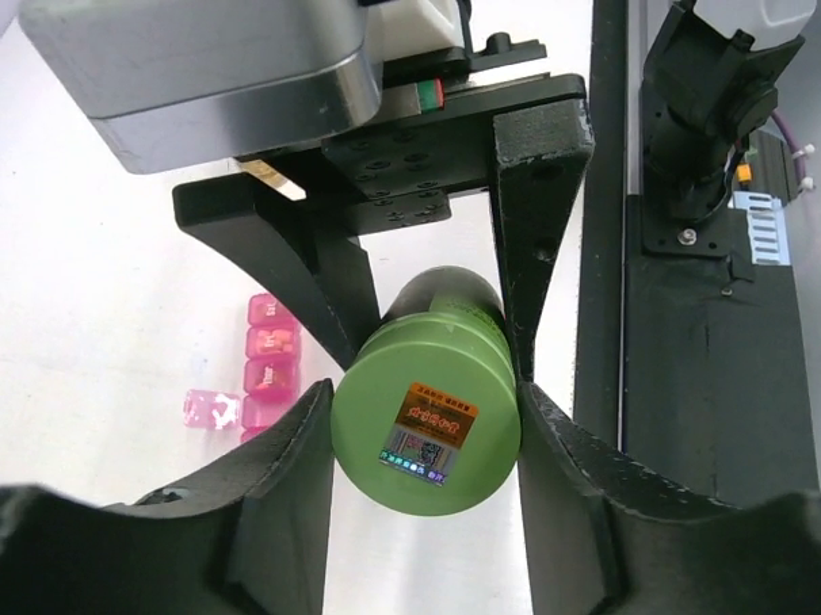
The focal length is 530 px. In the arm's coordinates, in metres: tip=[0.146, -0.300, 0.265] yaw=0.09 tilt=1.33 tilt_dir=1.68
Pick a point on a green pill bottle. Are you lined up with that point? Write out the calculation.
Green pill bottle: pixel (426, 423)
Where the gripper would land if lowered straight down: (430, 394)
Error right in the picture ≈ 0.000 m
Error up in the picture ≈ -0.011 m
Picture right, in the arm's axes = (cos(yaw), sin(yaw)) = (cos(0.09), sin(0.09)) = (0.996, 0.090)
Picture up, in the arm's axes = (-sin(yaw), cos(yaw)) = (-0.090, 0.996)
Move = error right * picture right + error up * picture up = 0.000 * (0.996, 0.090) + (-0.011) * (-0.090, 0.996) = (0.001, -0.011) m
Goal = tip + move = (0.146, -0.300) + (0.001, -0.011) = (0.147, -0.311) m
Length of the move = sqrt(0.001^2 + (-0.011)^2) = 0.011 m
Lined up (within 0.02 m)? 0.011 < 0.02, so yes
